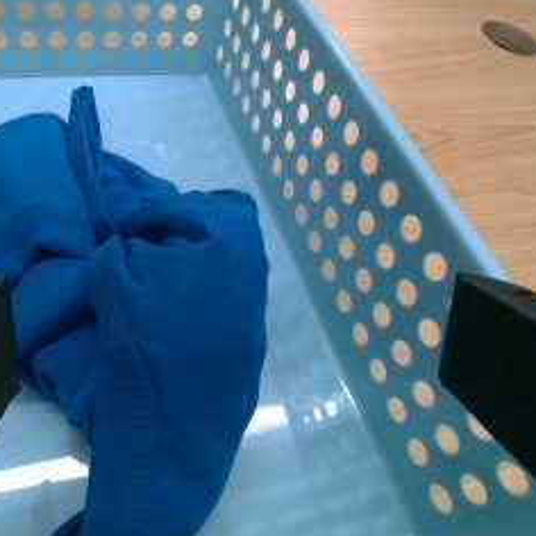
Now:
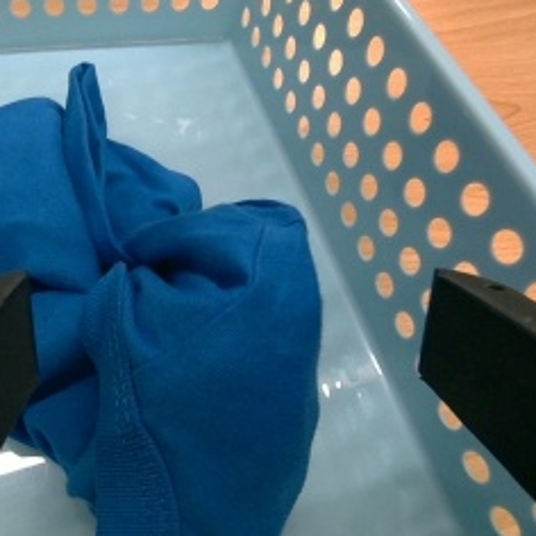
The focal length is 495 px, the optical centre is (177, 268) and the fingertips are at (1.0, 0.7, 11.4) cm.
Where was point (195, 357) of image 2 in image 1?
[172, 287]
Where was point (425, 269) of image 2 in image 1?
[357, 252]
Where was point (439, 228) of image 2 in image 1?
[366, 218]
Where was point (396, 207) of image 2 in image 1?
[336, 205]
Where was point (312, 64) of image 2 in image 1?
[272, 92]
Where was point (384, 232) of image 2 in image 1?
[328, 226]
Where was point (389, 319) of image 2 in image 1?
[333, 297]
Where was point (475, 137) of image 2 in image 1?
[388, 146]
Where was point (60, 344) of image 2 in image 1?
[66, 295]
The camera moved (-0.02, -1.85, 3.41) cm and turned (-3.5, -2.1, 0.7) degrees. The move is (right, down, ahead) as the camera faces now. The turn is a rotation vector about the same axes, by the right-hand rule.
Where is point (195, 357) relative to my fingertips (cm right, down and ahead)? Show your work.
Match in image 1: (172, 287)
Lens distortion: small
Without the rotation = (172, 287) rotated by (3.5, 2.1, -0.7) degrees = (190, 257)
Parallax in y = 257 - 357 = -100 px
Pixels from centre = 257 - 268 = -11 px
Depth = (focal length · move down - pixels from centre · move ahead) / parallax = (495 · (-1.85) - (-11) · 3.41) / (-100) = (-915.75 - (-37.51)) / (-100) = -878.24 / (-100) = 8.8 cm
Right of the camera = (x - centre x) · depth / focal length = (195 - 177) · 8.8 / 495 = 0.3 cm
Down from the camera = (y - centre y) · depth / focal length = (357 - 268) · 8.8 / 495 = 1.6 cm
Offset = (right, down, depth) - fingertips = (0.3, 1.6, 8.8) - (1.0, 0.7, 11.4) = (-0.7, 0.9, -2.6) cm
Between the fingers? maybe
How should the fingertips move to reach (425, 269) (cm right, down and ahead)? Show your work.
Match in image 1: (357, 252)
Lens distortion: small
Without the rotation = (357, 252) rotated by (3.5, 2.1, -0.7) degrees = (378, 219)
Parallax in y = 219 - 269 = -50 px
Pixels from centre = 219 - 268 = -49 px
Depth = (focal length · move down - pixels from centre · move ahead) / parallax = (495 · (-1.85) - (-49) · 3.41) / (-50) = (-915.75 - (-167.09)) / (-50) = -748.66 / (-50) = 15.0 cm
Right of the camera = (x - centre x) · depth / focal length = (425 - 177) · 15.0 / 495 = 7.5 cm
Down from the camera = (y - centre y) · depth / focal length = (269 - 268) · 15.0 / 495 = 0.0 cm
Offset = (right, down, depth) - fingertips = (7.5, 0.0, 15.0) - (1.0, 0.7, 11.4) = (6.5, -0.7, 3.6) cm
Between the fingers? no
